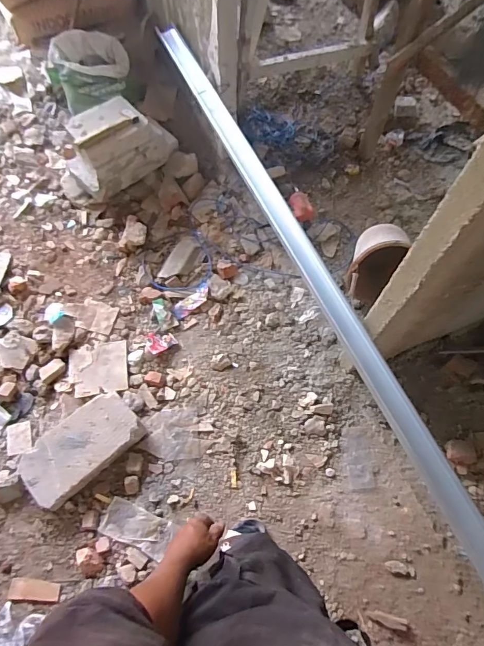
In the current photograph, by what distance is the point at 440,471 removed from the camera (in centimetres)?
100.1

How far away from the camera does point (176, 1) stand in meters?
1.675

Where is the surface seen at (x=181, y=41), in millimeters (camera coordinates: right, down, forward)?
(-230, -1074, 1669)

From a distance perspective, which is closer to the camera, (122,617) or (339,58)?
(122,617)

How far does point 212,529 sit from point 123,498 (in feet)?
2.492

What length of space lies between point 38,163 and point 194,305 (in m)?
0.938

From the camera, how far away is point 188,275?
1.671 m

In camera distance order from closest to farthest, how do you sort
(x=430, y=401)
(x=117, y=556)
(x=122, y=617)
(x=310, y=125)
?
(x=122, y=617)
(x=117, y=556)
(x=430, y=401)
(x=310, y=125)

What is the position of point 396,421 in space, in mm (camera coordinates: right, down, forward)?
(408, 263, 1064)

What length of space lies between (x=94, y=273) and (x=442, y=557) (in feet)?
5.140

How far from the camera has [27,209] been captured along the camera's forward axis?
1.751 m

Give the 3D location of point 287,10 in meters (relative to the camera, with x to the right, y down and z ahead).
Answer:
(0.241, -1.616, 2.259)

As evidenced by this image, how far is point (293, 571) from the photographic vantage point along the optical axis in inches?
28.28

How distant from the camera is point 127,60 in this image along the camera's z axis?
6.103 ft

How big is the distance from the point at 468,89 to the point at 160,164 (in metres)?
1.159

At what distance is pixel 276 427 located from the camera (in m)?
1.401

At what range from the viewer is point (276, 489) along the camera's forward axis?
130.5 centimetres

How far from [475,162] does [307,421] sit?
0.949 meters

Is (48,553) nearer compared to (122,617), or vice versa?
(122,617)

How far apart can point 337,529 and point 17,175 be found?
1847 mm

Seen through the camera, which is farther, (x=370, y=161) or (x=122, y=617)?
(x=370, y=161)

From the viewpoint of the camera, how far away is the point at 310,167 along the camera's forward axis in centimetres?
188.0

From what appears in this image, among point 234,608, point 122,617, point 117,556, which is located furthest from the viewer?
point 117,556
